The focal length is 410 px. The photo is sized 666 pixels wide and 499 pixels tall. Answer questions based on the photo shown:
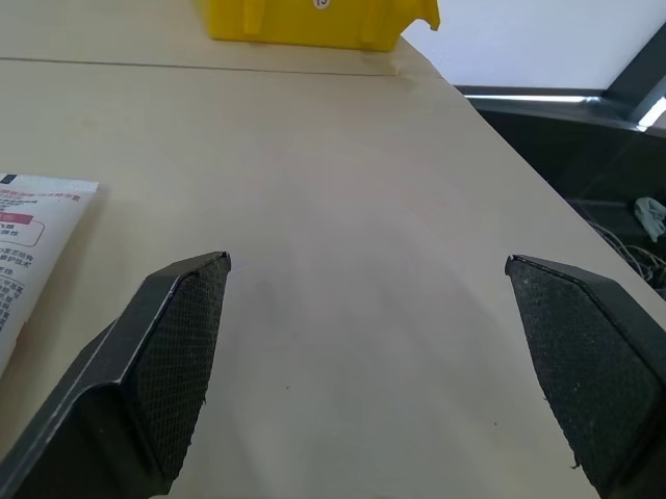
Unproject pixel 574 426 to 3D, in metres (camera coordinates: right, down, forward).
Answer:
(0.045, 0.033, 0.075)

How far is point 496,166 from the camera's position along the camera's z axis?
0.271 metres

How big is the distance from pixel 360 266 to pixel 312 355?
0.049 meters

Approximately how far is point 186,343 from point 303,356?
62mm

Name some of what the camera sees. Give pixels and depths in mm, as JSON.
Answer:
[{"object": "tube", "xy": [31, 244], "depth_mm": 127}]

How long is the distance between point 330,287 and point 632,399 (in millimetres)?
106

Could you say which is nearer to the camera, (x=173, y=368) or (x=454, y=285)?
(x=173, y=368)

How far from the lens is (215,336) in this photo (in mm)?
94

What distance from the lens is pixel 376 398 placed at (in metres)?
0.129

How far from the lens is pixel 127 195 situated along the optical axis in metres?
0.166

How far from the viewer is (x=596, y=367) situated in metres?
0.069

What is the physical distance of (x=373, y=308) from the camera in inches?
6.08

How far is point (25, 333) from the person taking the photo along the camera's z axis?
0.116 m

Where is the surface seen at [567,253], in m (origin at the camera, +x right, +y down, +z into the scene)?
(0.127, 0.002, 0.217)

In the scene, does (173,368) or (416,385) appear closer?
(173,368)

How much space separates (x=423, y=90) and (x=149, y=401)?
32.8cm

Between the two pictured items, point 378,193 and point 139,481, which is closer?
point 139,481

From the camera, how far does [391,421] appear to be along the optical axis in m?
0.124
